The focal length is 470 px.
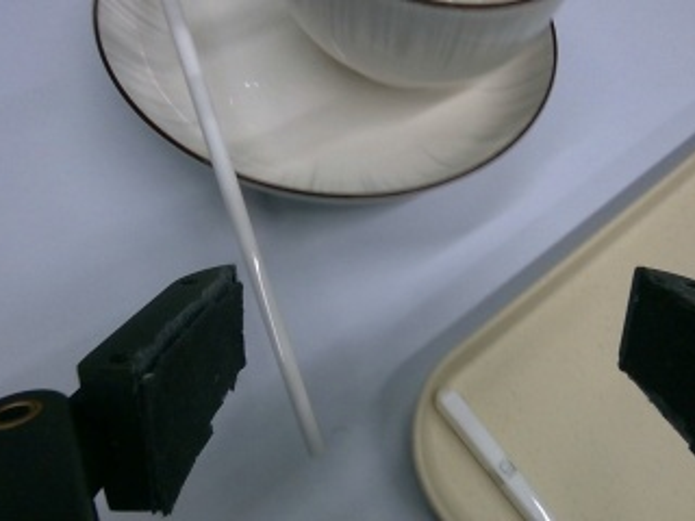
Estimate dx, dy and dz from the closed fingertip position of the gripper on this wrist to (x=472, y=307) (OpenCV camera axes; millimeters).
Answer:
(28, 10, 65)

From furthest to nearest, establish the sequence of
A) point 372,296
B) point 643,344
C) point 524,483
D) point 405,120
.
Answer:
point 405,120 > point 372,296 > point 524,483 > point 643,344

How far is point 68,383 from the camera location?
16.1 cm

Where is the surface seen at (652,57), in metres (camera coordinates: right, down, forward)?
(0.166, -0.111, 0.240)

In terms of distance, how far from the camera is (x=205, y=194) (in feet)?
0.620

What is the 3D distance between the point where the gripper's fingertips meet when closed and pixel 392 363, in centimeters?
6.2

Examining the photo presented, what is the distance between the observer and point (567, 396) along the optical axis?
0.162m

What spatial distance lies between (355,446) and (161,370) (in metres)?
0.102

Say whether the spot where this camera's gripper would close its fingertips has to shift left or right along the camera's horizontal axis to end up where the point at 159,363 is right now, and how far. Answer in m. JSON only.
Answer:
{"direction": "left", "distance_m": 0.046}

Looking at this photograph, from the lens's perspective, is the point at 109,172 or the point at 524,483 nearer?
the point at 524,483

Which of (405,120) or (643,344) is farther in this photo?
(405,120)

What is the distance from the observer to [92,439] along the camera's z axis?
67mm

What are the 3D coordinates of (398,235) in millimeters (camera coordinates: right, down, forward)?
(21, -10, 189)

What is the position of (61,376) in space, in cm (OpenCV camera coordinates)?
(-9.2, 3.8, 16.2)

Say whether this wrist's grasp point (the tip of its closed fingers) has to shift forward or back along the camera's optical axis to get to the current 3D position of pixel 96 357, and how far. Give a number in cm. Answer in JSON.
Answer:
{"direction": "back", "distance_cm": 4.4}

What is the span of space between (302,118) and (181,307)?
135mm

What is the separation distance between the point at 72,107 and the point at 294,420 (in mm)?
155

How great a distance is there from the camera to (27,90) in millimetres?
204

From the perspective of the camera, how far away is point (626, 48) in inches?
9.50

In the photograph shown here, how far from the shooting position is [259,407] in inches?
6.34

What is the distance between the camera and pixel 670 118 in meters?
0.222

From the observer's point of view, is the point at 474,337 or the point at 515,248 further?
the point at 515,248

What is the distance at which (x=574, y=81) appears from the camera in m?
0.230

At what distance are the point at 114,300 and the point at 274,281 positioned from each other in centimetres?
5.5

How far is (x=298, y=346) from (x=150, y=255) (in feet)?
0.209

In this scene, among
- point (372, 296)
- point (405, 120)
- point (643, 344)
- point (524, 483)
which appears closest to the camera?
point (643, 344)

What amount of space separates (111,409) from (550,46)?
0.201 metres
